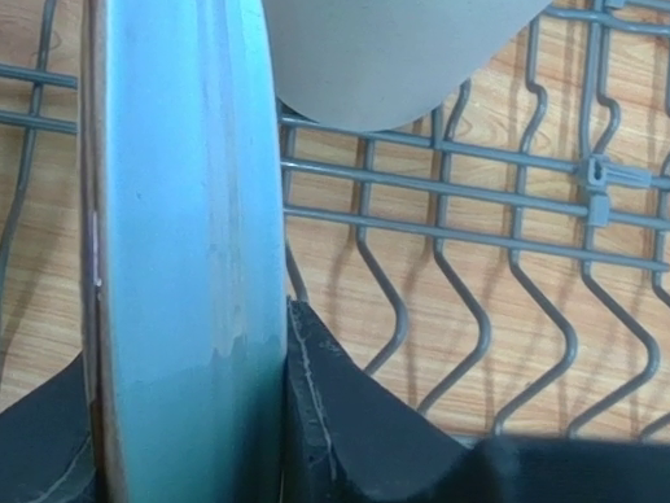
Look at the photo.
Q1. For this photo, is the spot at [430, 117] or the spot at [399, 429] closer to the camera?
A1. spot at [399, 429]

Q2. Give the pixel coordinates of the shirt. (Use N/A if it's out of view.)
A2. N/A

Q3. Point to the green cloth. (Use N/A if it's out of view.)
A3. N/A

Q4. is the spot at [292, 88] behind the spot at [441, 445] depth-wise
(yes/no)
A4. yes

